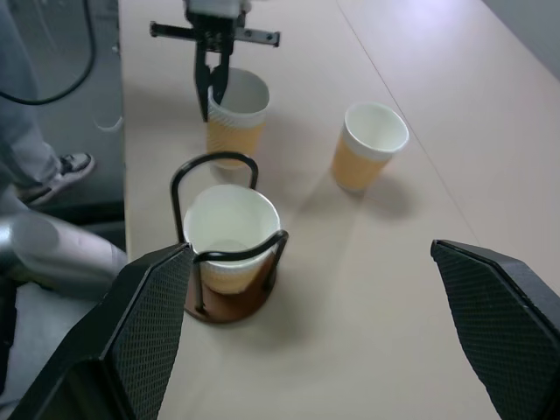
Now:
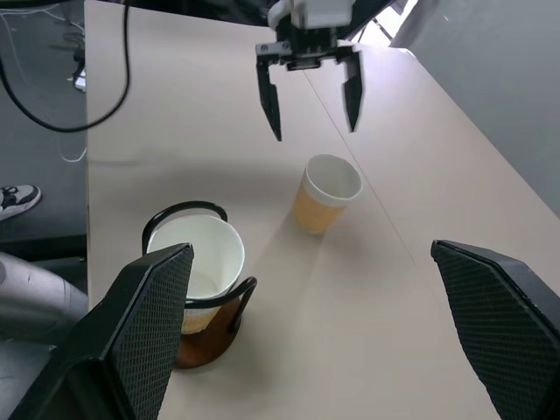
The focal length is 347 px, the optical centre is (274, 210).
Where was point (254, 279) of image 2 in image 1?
[286, 233]
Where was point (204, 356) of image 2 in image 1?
[239, 312]
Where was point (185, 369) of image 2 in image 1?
[221, 324]
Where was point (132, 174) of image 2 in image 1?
[165, 132]
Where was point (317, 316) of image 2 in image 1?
[356, 274]
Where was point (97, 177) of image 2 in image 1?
[131, 136]
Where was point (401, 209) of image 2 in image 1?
[453, 162]
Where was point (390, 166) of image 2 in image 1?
[442, 115]
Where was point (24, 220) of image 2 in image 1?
[80, 186]
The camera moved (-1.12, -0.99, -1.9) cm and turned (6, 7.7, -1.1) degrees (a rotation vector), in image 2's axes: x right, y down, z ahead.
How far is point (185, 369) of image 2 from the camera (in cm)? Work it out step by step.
Match in image 1: (221, 324)
Lens distortion: small
Corrected for the turn = (221, 324) rotated by (-6, -7.7, 1.1) degrees = (166, 369)
Parallax in x = 166 - 185 = -19 px
Pixels from centre = 166 - 274 = -108 px
Depth = (focal length × move right - pixels from centre × move ahead) / parallax = (347 × (-1.12) - (-108) × (-1.9)) / (-19) = (-388.64 - 205.2) / (-19) = -593.84 / (-19) = 31.3 cm
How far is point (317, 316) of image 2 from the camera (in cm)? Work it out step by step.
Match in image 1: (356, 274)
Lens distortion: small
Corrected for the turn = (356, 274) rotated by (-6, -7.7, 1.1) degrees = (308, 312)
Parallax in x = 308 - 317 = -9 px, too small to triangulate
Depth ≈ 38.9 cm
